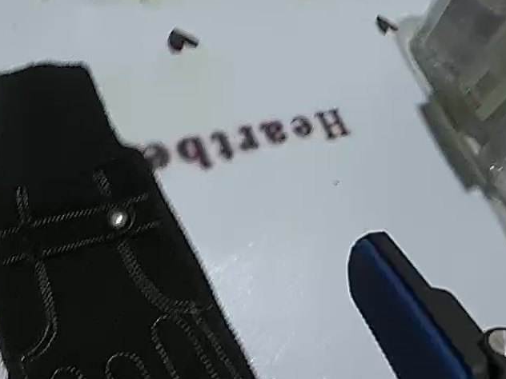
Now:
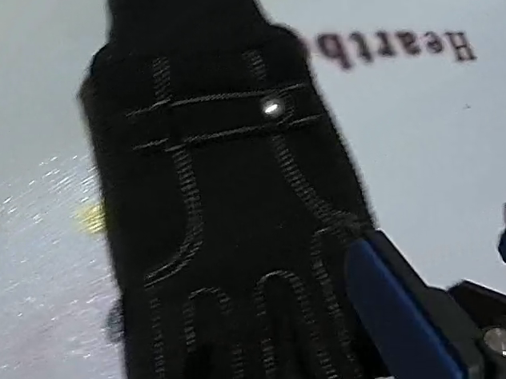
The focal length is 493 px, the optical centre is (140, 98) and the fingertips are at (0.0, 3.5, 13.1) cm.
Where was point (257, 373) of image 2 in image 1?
out of view
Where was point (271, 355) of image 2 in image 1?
out of view
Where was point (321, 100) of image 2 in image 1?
[168, 205]
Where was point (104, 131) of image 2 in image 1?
out of view
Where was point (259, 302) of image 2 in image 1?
[110, 377]
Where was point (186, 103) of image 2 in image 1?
[41, 224]
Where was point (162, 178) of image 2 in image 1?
[28, 284]
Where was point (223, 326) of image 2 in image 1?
out of view
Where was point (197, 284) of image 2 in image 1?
[58, 364]
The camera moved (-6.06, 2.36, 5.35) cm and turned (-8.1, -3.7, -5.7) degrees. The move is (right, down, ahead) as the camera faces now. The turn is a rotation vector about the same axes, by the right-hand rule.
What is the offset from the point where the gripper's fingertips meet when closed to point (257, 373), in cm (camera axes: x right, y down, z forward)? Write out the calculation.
In image 1: out of view, so can't triangulate
Depth by eye: about 17.3 cm
Right of the camera: about 4.8 cm
Down from the camera: about 11.1 cm
From the fingertips = (right, down, depth) - fingertips = (4.8, 11.1, 17.3) - (0.0, 3.5, 13.1) = (4.8, 7.6, 4.2) cm
If I closed now, would that point be between the fingertips? no
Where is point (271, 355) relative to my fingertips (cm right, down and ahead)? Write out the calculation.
In image 1: out of view, so can't triangulate
Depth by eye: about 17.6 cm
Right of the camera: about 5.3 cm
Down from the camera: about 10.5 cm
From the fingertips = (right, down, depth) - fingertips = (5.3, 10.5, 17.6) - (0.0, 3.5, 13.1) = (5.3, 7.0, 4.5) cm
If I closed now, would that point be between the fingertips? no
